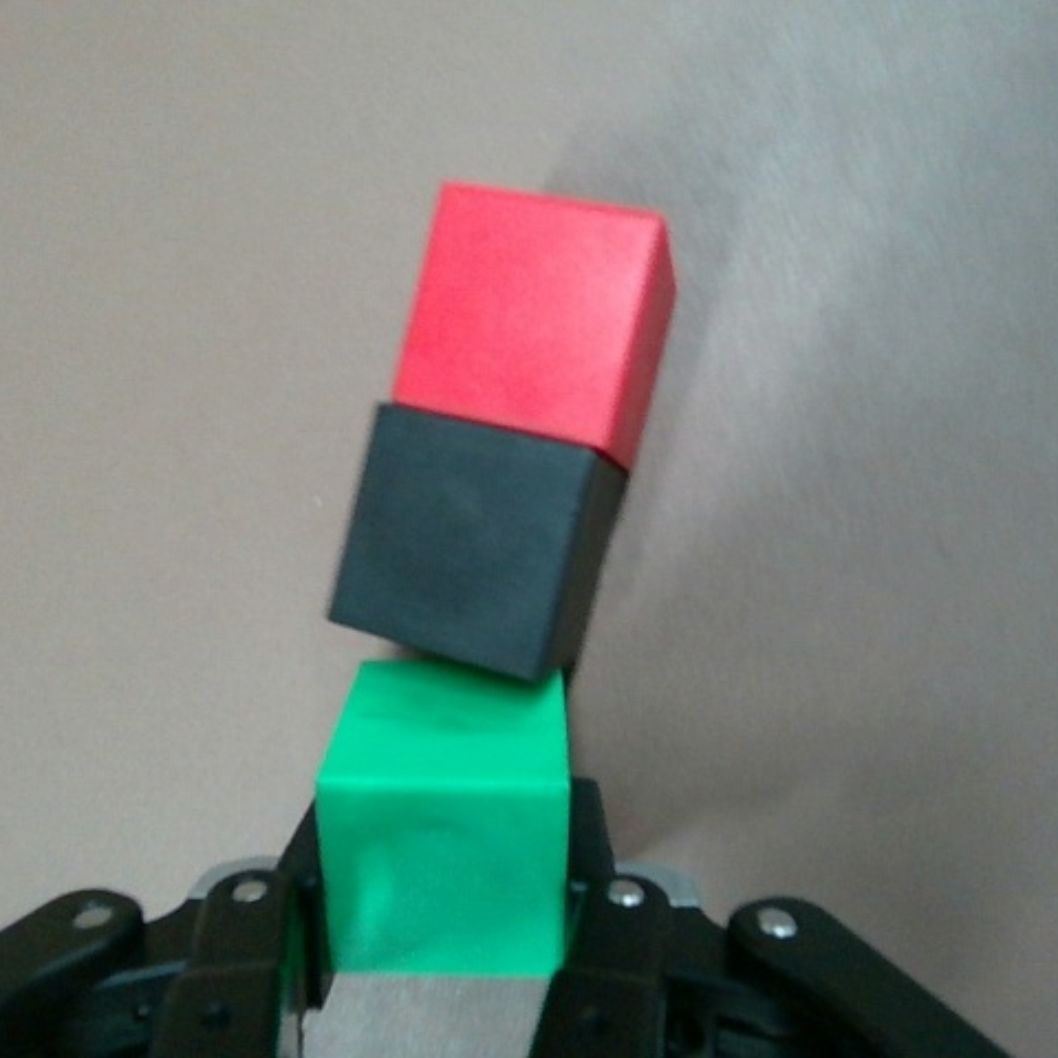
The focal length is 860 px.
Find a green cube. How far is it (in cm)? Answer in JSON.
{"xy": [446, 772], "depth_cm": 11.5}
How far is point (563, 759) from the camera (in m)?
0.120
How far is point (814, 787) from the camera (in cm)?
15.5
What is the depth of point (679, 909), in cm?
12.2
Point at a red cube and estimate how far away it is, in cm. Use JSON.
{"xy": [543, 303], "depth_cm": 13.6}
